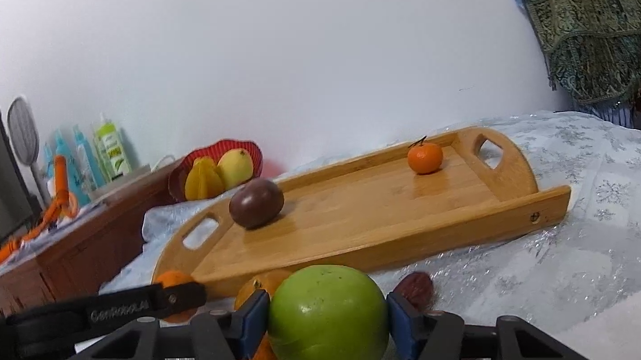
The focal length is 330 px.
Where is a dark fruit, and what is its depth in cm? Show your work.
Location: (258, 202)
Edges: (236, 222), (277, 185)
Size in pixels = sqrt((277 - 236)**2 + (222 - 185)**2) = 55 px
True size ~ 6.6 cm
Depth = focal length * true size / size in pixels = 330 * 6.6 / 55 = 39.6 cm
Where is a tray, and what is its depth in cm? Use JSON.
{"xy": [365, 214], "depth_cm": 31.6}
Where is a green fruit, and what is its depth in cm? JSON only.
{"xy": [328, 329], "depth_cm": 11.4}
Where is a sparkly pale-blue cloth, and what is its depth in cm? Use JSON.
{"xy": [595, 153], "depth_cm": 27.1}
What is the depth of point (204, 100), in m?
0.790
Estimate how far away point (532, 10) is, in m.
0.543
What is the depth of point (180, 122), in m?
0.822
